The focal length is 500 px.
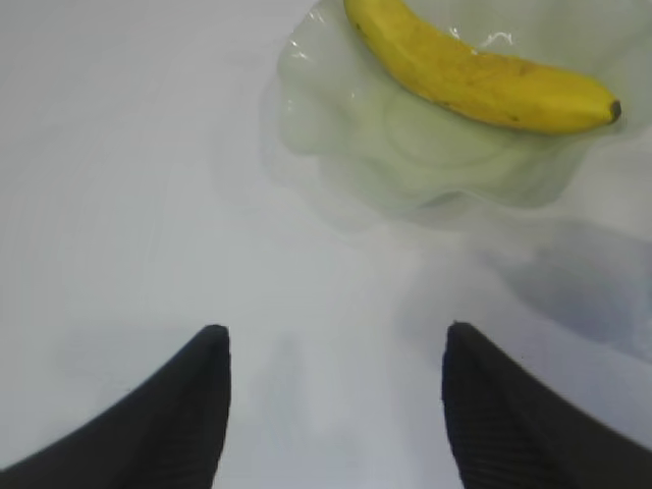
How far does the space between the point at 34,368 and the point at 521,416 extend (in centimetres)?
33.6

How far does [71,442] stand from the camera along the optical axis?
7.3 centimetres

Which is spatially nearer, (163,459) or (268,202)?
(163,459)

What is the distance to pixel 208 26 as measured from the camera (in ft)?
1.514

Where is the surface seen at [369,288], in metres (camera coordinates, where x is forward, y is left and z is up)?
(0.294, -0.025, -0.036)

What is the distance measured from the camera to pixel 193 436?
9.3 centimetres

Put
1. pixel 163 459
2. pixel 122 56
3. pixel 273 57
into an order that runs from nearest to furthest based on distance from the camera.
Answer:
pixel 163 459 → pixel 273 57 → pixel 122 56

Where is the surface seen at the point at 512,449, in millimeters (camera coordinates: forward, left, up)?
(80, -29, -35)

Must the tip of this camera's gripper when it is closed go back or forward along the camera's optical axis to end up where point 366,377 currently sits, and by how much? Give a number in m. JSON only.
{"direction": "forward", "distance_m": 0.149}

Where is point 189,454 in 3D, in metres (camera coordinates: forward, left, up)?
(0.092, 0.025, -0.041)

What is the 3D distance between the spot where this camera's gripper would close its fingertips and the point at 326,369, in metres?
0.164

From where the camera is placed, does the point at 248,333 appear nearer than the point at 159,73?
Yes

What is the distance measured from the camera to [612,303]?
0.845 ft

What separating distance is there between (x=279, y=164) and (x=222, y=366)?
0.848ft

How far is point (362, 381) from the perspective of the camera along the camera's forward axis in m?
0.269

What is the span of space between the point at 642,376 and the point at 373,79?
0.245m

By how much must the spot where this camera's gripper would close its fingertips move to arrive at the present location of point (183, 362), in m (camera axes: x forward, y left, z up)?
(-0.023, 0.030, 0.006)

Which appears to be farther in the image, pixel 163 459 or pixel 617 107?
pixel 617 107

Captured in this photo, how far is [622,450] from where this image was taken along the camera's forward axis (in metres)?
0.069

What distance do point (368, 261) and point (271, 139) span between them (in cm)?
13.0

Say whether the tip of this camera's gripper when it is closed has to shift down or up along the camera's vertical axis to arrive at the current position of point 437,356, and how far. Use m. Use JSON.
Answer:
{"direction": "down", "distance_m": 0.036}

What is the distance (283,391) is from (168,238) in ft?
0.461

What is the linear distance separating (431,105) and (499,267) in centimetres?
12.7

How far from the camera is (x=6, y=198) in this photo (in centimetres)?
41.3

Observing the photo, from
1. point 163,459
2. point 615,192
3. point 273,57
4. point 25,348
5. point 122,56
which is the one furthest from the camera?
point 122,56

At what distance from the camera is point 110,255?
356mm

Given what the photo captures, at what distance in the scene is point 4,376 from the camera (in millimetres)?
328
